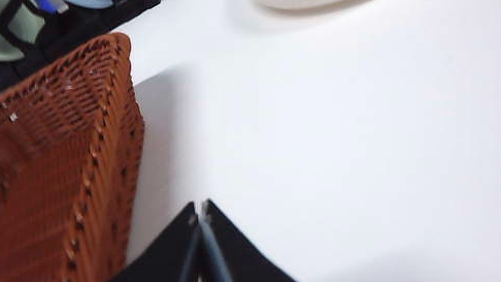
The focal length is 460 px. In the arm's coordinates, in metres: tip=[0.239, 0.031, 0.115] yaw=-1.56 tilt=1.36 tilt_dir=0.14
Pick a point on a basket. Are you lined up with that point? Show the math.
Basket: pixel (18, 215)
Spot straight below the gripper: below the image
Gap right in the image ≈ -0.214 m
Gap up in the image ≈ 0.174 m
Image right, in the arm's axes = (cos(yaw), sin(yaw)) = (cos(-1.56), sin(-1.56)) = (0.011, -1.000)
Image up, in the arm's axes = (-sin(yaw), cos(yaw)) = (1.000, 0.011)
Move = gap right × image right + gap up × image up = -0.214 × (0.011, -1.000) + 0.174 × (1.000, 0.011) = (0.172, 0.216) m
Goal = tip + move = (0.239, 0.031) + (0.172, 0.216) = (0.411, 0.247) m
Length of the move = √(0.172² + 0.216²) = 0.276 m
Lined up (within 0.02 m)? 0.276 ≥ 0.02, so no
